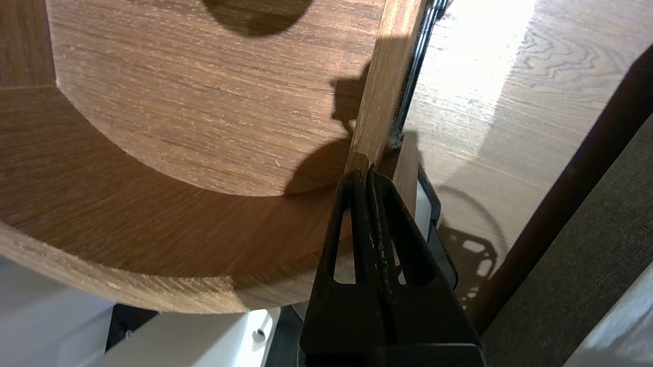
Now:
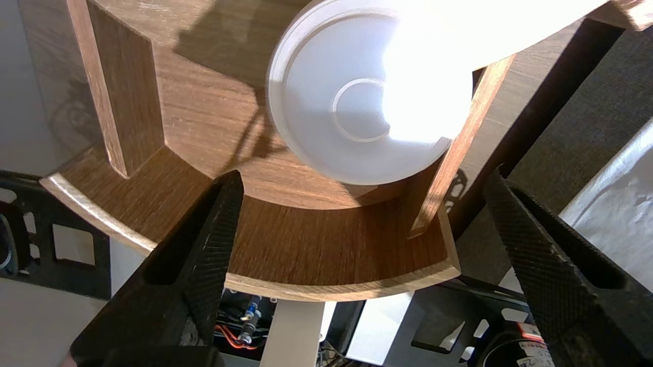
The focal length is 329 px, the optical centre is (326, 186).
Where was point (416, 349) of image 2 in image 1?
out of view
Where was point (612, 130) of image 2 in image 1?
out of view
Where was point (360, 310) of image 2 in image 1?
out of view
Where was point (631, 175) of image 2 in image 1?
out of view
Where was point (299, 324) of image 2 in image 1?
[123, 354]
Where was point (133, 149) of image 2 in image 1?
out of view
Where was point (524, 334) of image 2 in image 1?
out of view
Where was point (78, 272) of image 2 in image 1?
out of view
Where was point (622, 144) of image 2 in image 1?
out of view
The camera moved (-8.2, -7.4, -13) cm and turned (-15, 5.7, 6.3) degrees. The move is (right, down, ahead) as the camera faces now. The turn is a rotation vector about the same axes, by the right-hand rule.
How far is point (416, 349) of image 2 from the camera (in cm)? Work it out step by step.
Same point in image 1: out of view, so can't triangulate
Depth ~ 42.4 cm
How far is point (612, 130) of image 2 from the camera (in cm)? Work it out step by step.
Same point in image 1: out of view, so can't triangulate
Depth ~ 49.0 cm
